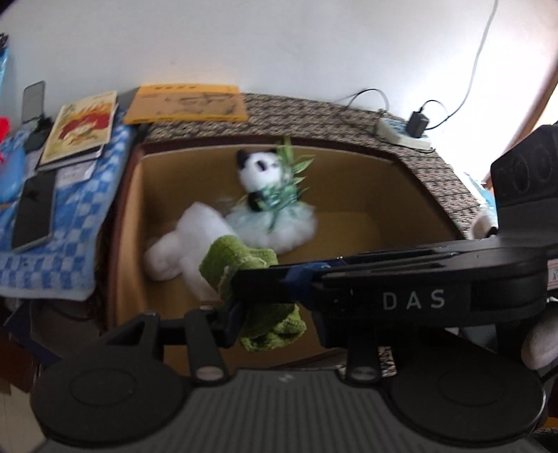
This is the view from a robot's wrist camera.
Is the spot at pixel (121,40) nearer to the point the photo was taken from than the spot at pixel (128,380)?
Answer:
No
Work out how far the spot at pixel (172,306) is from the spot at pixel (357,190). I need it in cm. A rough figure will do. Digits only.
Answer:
28
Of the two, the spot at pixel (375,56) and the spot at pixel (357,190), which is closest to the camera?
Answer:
spot at pixel (357,190)
